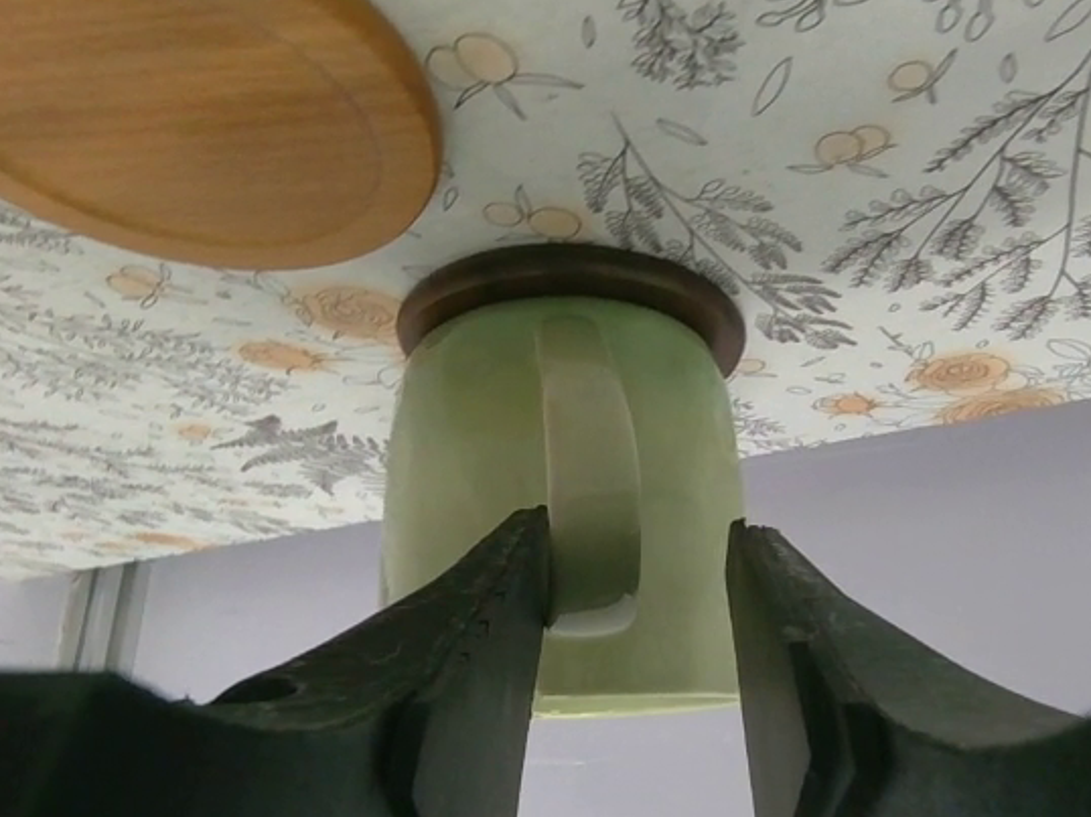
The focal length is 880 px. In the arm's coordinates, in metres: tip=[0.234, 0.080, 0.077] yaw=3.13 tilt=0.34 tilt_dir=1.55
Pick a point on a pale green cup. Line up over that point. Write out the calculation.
Pale green cup: at (564, 398)
Spot straight below the gripper: (648, 546)
Gap right in the picture ~ -0.016 m
Gap up in the picture ~ -0.004 m
Picture right, in the arm's axes = (cos(yaw), sin(yaw)) = (cos(3.13), sin(3.13)) = (-1.000, 0.012)
Picture up, in the arm's axes = (-sin(yaw), cos(yaw)) = (-0.012, -1.000)
Move = gap right * picture right + gap up * picture up = -0.016 * (-1.000, 0.012) + (-0.004) * (-0.012, -1.000) = (0.016, 0.004) m
Target = tip + move = (0.234, 0.080) + (0.016, 0.004) = (0.250, 0.084) m
Length of the move = sqrt(0.016**2 + 0.004**2) = 0.016 m
Lined up to begin with (within 0.02 m)? 0.016 < 0.02, so yes
